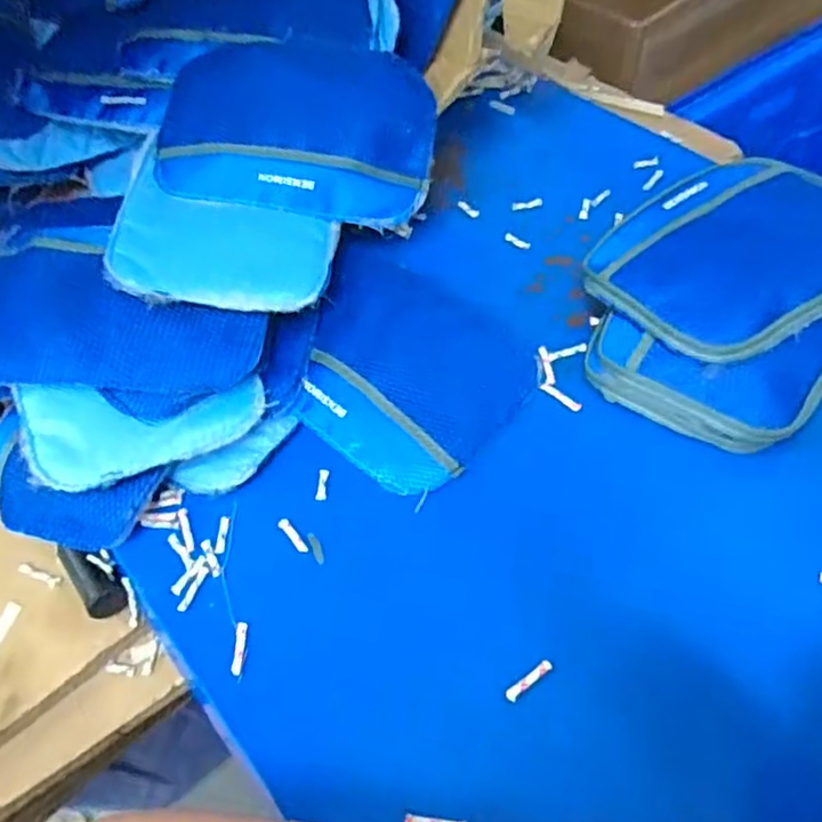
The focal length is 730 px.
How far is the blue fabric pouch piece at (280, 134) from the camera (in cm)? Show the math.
Edge pixels: (166, 106), (434, 149)
Real size ≈ 20.4 cm
Size in pixels = sqrt((434 - 166)^2 + (149 - 106)^2) = 271 px
Distance = focal length * real size / size in pixels = 730 * 20.4 / 271 = 55.0 cm
